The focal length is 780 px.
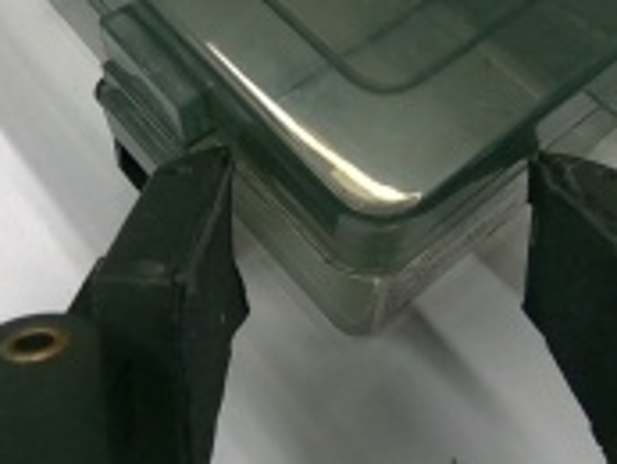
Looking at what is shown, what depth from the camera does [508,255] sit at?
0.441 feet

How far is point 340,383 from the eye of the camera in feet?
0.41

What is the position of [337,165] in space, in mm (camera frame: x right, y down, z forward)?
(3, -8, 91)

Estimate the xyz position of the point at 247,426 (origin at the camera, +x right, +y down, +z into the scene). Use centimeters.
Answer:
(-0.9, 3.0, 12.2)

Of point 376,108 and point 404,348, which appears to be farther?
point 404,348

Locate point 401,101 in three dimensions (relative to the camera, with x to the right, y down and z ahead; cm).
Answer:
(1.1, -1.6, 9.5)

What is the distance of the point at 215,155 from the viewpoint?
0.09 meters

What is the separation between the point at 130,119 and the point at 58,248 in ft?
0.15

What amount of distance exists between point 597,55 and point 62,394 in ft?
0.25

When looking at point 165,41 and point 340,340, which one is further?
point 340,340

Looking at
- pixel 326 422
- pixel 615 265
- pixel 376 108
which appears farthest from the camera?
pixel 326 422

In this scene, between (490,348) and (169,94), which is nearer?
(169,94)

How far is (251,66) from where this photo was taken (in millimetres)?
97

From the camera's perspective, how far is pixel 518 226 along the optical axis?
134mm

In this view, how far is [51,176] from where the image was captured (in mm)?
143

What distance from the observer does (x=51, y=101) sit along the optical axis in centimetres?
15.1

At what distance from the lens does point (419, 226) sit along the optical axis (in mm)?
91

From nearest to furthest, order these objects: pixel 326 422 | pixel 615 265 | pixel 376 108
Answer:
pixel 615 265
pixel 376 108
pixel 326 422

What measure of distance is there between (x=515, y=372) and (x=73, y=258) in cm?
7.6

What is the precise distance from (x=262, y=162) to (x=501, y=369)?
6.0 centimetres

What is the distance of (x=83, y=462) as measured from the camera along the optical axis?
54 mm

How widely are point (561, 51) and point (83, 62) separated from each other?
97 millimetres
